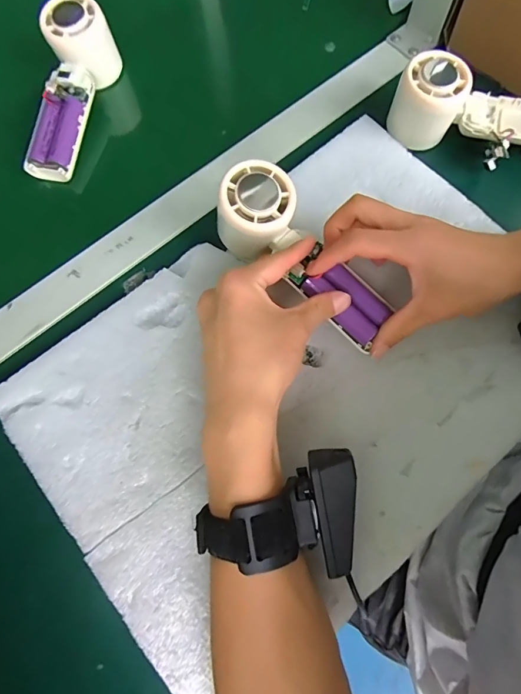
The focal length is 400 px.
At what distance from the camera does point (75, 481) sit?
28.4cm

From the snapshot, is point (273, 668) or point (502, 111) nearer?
point (273, 668)

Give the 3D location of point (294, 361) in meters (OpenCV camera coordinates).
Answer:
(0.021, 0.009, 0.239)

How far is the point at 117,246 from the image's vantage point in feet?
1.148

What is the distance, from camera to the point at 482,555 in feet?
1.107

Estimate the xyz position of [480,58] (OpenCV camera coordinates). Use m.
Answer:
(0.211, -0.277, 0.375)

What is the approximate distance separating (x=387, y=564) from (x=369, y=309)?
0.584 ft

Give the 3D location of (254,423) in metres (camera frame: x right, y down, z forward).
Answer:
(-0.003, 0.043, 0.221)

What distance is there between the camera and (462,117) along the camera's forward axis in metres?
0.337

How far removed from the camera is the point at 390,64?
1.282 ft

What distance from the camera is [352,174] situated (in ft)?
1.150

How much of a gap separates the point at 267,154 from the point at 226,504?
31.0 centimetres

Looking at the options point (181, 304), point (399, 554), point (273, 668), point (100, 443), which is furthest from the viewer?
point (181, 304)

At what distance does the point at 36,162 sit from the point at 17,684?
0.400m

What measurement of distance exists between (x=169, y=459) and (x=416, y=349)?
0.202 m

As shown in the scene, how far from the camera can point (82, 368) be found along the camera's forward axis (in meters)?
0.307

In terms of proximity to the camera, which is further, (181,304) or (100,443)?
(181,304)

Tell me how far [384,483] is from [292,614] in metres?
0.107

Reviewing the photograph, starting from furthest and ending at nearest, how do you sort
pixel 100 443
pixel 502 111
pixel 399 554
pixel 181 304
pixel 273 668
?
1. pixel 502 111
2. pixel 181 304
3. pixel 100 443
4. pixel 399 554
5. pixel 273 668

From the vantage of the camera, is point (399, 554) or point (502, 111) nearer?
point (399, 554)

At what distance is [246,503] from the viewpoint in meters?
0.213

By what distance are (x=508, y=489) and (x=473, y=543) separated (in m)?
0.057

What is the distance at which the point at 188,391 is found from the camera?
0.986 ft
